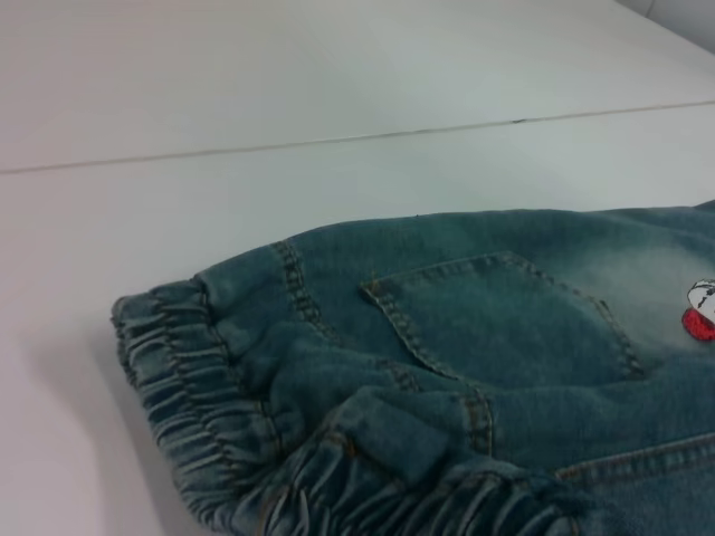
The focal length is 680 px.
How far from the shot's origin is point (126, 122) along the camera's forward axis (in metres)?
0.47

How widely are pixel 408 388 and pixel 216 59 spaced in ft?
1.22

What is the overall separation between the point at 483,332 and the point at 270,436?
0.14m

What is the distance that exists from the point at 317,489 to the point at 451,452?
0.06 meters

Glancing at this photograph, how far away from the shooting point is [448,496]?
0.903 ft

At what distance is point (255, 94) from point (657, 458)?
1.262 ft

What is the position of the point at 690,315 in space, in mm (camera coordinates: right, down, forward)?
(214, 28, 432)

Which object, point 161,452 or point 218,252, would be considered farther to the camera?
point 218,252

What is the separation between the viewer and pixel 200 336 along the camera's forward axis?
32.2 centimetres

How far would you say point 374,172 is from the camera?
1.614ft

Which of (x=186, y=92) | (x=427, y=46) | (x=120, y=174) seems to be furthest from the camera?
(x=427, y=46)

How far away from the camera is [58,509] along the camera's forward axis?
0.27 m

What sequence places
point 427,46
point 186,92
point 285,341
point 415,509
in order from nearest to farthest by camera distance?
1. point 415,509
2. point 285,341
3. point 186,92
4. point 427,46

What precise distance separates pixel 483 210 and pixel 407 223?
85mm

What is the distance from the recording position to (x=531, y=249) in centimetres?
44.3

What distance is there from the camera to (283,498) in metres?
0.27

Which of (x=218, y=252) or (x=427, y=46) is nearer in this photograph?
(x=218, y=252)

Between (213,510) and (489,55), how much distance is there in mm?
599

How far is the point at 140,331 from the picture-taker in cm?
31.6

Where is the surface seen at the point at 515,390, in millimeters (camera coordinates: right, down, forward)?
(84, 61, 346)

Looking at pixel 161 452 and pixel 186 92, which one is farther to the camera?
pixel 186 92

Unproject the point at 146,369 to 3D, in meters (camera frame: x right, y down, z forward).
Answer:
(-0.091, 0.044, 0.305)

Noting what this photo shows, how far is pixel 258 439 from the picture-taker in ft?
0.95
